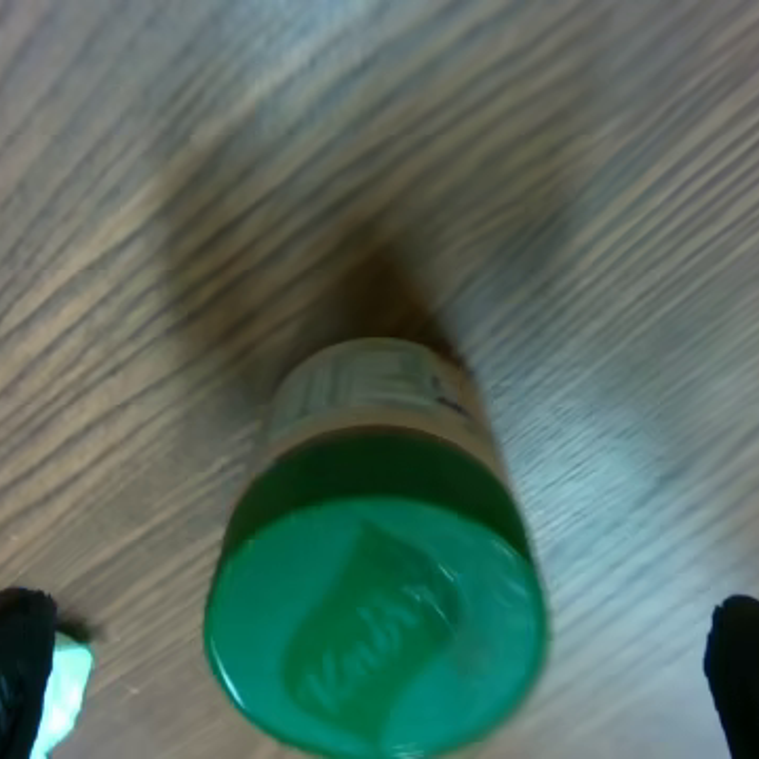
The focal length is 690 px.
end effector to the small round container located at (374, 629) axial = 2.2cm
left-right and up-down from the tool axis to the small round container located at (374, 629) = 0.2cm to the left / 2.2cm down
